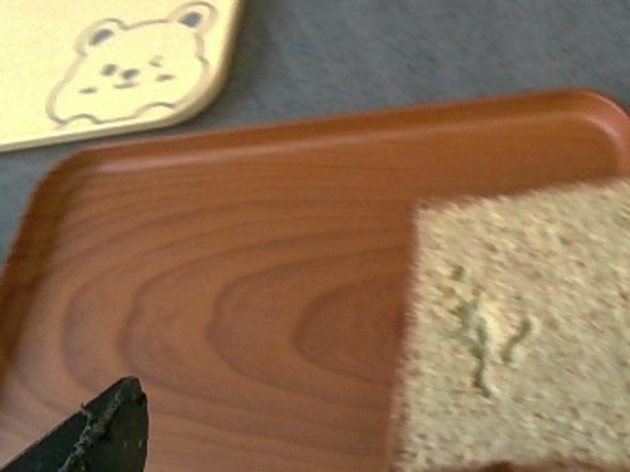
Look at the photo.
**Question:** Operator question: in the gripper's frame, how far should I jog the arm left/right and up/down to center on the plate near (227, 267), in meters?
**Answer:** You'd move 0.086 m left and 0.116 m down.

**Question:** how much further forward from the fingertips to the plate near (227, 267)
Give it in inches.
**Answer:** The plate near (227, 267): 8.4 in.

